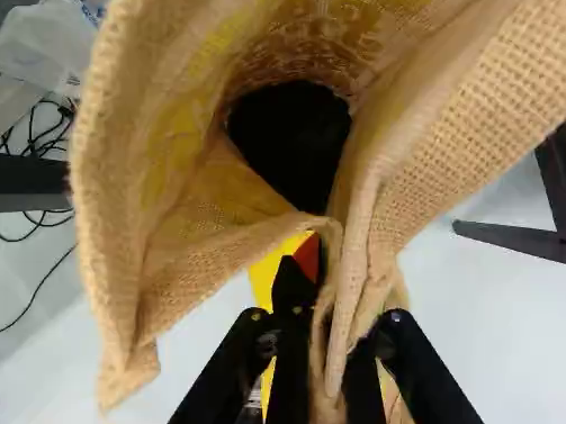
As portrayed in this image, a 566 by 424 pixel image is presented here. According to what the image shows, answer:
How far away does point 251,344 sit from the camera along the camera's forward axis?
12.1 cm

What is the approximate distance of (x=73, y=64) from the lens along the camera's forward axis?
22.93 inches

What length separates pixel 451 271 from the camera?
75.2cm

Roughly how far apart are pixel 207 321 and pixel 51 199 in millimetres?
518

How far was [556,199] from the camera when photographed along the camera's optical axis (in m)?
0.365

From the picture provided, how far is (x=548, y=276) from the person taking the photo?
0.711 metres

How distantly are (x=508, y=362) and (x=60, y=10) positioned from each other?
4.406 ft

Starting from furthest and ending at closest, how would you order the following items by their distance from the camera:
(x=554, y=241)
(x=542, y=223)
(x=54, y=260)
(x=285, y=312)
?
(x=54, y=260) → (x=542, y=223) → (x=554, y=241) → (x=285, y=312)

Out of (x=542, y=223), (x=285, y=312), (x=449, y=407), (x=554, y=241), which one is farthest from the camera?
(x=542, y=223)

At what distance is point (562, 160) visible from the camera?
329 millimetres

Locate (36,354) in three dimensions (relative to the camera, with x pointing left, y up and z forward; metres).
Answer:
(0.749, -0.438, 0.933)

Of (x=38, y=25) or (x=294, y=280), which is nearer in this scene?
(x=294, y=280)

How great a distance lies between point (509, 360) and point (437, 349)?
23.0cm

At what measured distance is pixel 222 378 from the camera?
10.4 centimetres

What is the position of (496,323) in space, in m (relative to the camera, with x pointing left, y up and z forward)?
(-0.650, -0.342, 0.740)

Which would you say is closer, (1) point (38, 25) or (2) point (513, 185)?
(1) point (38, 25)

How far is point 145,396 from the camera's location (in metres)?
0.896

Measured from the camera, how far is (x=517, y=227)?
491 mm

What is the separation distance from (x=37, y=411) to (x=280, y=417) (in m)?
1.271

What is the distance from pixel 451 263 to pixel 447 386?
31.71 inches

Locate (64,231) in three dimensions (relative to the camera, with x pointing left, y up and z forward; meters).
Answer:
(0.641, -0.055, 0.900)

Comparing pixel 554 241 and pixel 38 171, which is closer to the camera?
pixel 554 241

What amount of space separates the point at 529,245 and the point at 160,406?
1077mm
